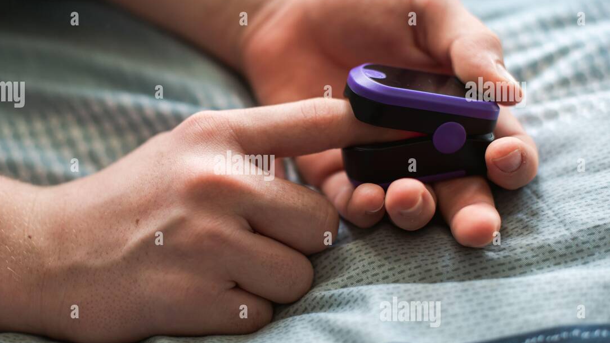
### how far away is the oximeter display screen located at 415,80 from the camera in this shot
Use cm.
33.4 centimetres

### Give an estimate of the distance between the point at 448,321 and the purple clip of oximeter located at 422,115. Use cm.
7.6 centimetres

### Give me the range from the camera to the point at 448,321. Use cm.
29.3 centimetres

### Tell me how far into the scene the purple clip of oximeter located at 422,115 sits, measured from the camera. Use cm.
32.0 centimetres

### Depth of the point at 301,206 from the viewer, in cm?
32.6 centimetres

